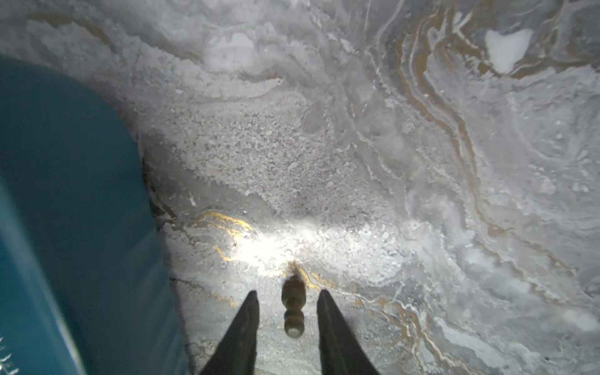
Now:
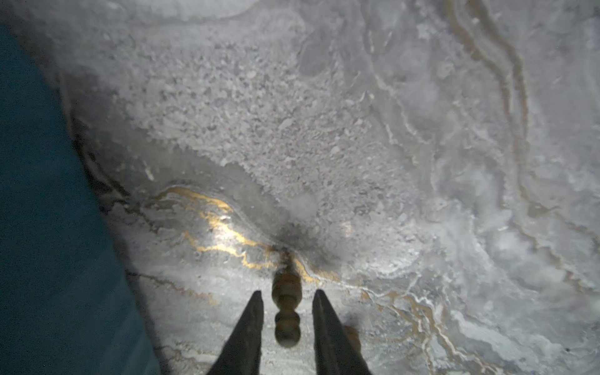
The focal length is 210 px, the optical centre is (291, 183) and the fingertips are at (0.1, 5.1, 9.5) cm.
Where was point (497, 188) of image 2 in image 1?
[459, 212]
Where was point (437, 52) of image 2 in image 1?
[400, 116]
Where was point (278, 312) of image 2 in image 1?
[287, 310]
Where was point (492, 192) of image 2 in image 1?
[456, 216]
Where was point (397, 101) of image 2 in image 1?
[374, 149]
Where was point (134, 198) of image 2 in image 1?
[180, 219]
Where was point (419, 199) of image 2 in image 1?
[397, 221]
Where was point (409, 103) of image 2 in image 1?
[383, 150]
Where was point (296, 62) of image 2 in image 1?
[300, 124]
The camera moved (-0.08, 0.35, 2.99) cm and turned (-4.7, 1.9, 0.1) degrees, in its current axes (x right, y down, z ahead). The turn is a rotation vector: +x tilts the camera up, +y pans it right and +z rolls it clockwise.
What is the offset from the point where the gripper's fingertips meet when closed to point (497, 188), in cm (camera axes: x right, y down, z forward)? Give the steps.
Same point in image 1: (459, 212)
Lens distortion: small
Without the rotation = (459, 212) rotated by (4.7, -1.9, -0.1) degrees = (447, 194)
Parallax in x = 447 − 497 = -50 px
Pixels from centre = 447 − 291 = 156 px
Depth = (focal length × move right − pixels from centre × move ahead) ÷ parallax = (210 × (-0.08) − 156 × 2.99) ÷ (-50) = (-16.8 − 466.44) ÷ (-50) = -483.24 ÷ (-50) = 9.7 cm
Right of the camera = (x − centre x) × depth ÷ focal length = (497 − 291) × 9.7 ÷ 210 = 9.5 cm
Down from the camera = (y − centre y) × depth ÷ focal length = (188 − 183) × 9.7 ÷ 210 = 0.2 cm
Offset = (right, down, depth) − fingertips = (9.5, 0.2, 9.7) − (0.1, 5.1, 9.5) = (9.4, -4.9, 0.2) cm
If I closed now, would that point be between the fingertips? no
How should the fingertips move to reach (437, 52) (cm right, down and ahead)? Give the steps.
Same point in image 1: (400, 116)
Lens distortion: small
Without the rotation = (400, 116) rotated by (4.7, -1.9, -0.1) degrees = (394, 98)
Parallax in y = 98 − 52 = 46 px
Pixels from centre = 98 − 183 = -85 px
Depth = (focal length × move down − pixels from centre × move ahead) ÷ parallax = (210 × 0.35 − (-85) × 2.99) ÷ 46 = (73.5 − (-254.15)) ÷ 46 = 327.65 ÷ 46 = 7.1 cm
Right of the camera ≈ 5.0 cm
Down from the camera ≈ -4.2 cm
Offset = (right, down, depth) − fingertips = (5.0, -4.2, 7.1) − (0.1, 5.1, 9.5) = (4.9, -9.3, -2.4) cm
If I closed now, would that point be between the fingertips? no
